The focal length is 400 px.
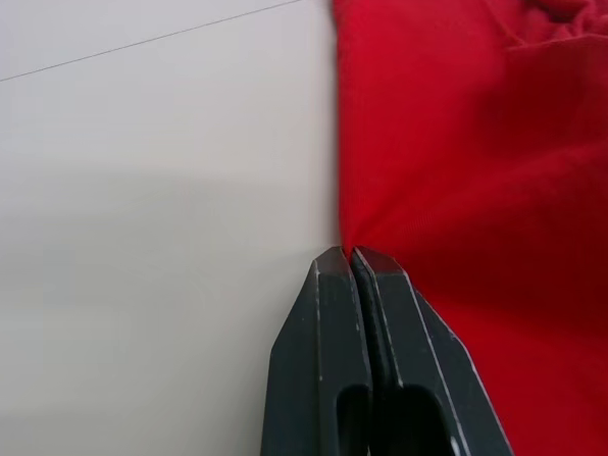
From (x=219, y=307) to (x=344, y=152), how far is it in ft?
0.183

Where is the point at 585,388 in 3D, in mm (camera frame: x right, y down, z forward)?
(60, 34, 85)

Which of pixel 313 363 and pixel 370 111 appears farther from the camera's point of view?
pixel 370 111

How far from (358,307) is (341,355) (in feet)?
0.034

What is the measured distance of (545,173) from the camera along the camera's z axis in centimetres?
9.8

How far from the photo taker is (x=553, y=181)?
0.315 feet

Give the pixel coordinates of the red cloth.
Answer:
(467,156)

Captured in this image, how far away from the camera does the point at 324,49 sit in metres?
0.156

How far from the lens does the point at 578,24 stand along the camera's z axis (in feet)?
0.611

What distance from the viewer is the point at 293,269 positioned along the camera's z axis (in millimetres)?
100

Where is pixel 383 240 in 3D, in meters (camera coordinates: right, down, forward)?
(0.019, 0.003, 0.096)

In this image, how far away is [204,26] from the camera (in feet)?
0.513

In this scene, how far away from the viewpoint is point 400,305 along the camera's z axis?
0.067 meters

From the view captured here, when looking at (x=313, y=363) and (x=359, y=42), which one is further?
(x=359, y=42)

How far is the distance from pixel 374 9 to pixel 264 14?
0.046 metres

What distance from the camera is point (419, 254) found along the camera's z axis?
3.70 inches

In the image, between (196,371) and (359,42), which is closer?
(196,371)
